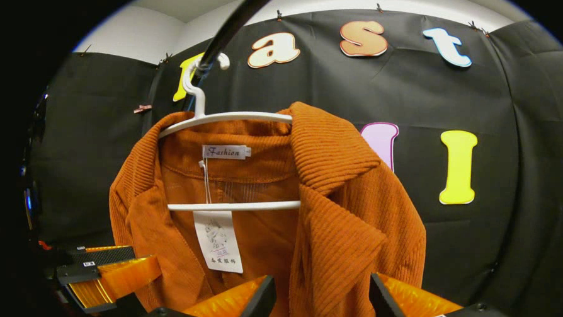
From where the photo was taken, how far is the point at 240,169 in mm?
200

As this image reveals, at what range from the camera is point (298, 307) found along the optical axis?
0.479 feet

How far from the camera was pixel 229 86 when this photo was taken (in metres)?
0.807

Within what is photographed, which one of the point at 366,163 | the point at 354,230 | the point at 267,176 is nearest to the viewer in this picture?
the point at 354,230

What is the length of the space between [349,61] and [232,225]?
2.443 feet

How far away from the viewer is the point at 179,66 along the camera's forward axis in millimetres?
958

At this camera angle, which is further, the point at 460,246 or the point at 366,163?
the point at 460,246

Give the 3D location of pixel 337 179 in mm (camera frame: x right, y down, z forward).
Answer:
(35, 15, 122)

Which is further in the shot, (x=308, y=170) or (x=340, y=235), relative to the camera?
(x=308, y=170)

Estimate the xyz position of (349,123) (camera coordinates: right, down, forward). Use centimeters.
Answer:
(5.3, -3.4, 15.5)

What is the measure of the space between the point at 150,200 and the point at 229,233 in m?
0.093

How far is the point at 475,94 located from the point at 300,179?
869 millimetres

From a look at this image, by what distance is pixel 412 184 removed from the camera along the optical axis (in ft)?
1.744

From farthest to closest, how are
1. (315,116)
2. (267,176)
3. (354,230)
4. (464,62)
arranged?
(464,62) > (267,176) > (315,116) > (354,230)

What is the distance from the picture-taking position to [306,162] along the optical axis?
132mm

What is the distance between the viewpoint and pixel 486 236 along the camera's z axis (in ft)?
1.324

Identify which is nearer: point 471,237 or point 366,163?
point 366,163

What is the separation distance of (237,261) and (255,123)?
16.4 cm

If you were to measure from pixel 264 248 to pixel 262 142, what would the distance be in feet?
0.400

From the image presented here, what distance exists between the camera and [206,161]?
0.673ft

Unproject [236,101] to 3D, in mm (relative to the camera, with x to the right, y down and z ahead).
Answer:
(-189, -266, 783)

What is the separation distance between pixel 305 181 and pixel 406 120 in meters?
0.602

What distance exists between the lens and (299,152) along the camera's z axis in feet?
0.454
